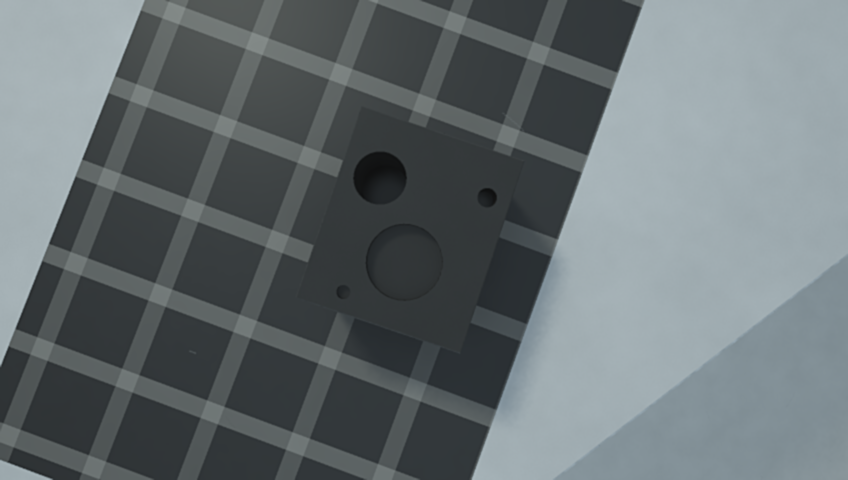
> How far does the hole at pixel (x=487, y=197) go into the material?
~1.4cm.
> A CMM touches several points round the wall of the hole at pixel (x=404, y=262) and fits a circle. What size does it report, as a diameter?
~3.6cm.
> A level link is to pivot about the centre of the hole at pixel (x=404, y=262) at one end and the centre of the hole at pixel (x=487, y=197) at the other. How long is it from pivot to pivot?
~4.9cm.
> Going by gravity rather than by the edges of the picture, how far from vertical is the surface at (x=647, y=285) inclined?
~90°.
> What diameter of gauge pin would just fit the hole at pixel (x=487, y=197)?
~0.9cm.
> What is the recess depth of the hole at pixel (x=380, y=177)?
~4.1cm.
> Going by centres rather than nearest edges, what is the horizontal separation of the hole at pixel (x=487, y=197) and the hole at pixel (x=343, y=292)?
~8.1cm.
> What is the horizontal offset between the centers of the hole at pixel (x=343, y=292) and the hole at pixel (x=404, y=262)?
~3.2cm.
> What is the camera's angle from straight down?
~2°.
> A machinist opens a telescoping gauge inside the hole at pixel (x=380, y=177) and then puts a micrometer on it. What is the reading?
~2.5cm.
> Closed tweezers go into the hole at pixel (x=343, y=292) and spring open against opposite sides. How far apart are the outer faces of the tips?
~0.7cm.
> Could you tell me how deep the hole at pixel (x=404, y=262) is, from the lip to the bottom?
~0.7cm.
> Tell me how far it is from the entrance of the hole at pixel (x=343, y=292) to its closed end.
~0.4cm.
